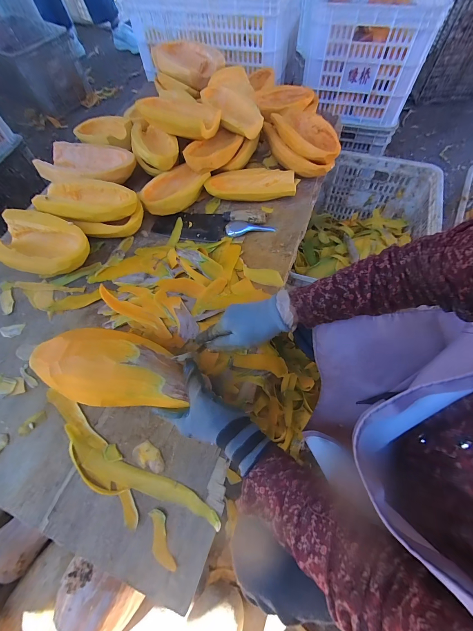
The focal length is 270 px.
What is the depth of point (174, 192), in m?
0.61
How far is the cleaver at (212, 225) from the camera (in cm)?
61.6
